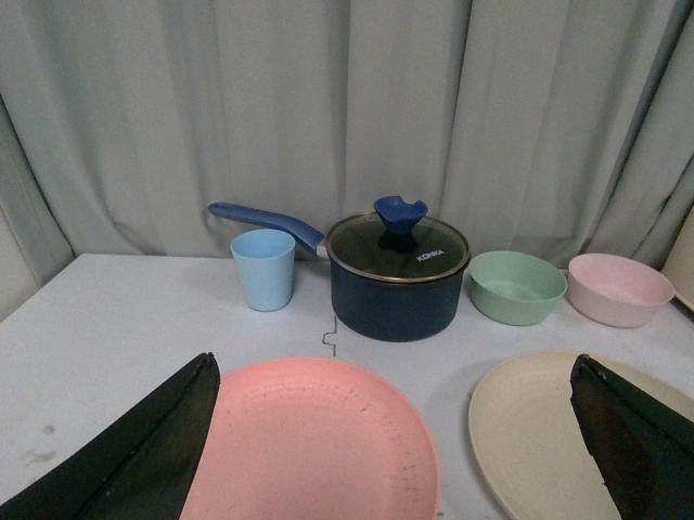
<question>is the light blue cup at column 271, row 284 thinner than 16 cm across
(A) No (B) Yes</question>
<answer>B</answer>
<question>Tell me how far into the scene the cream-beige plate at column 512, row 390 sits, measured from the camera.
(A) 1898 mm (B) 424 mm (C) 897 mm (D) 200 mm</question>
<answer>B</answer>
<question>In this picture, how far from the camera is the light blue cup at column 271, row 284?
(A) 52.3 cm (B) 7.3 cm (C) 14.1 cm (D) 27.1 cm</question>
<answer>A</answer>
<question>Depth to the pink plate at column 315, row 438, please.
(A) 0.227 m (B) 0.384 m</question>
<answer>B</answer>
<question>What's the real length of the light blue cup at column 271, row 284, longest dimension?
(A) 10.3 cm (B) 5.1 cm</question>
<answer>A</answer>
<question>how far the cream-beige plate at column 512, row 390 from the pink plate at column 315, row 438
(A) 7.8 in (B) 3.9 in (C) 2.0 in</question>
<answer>A</answer>
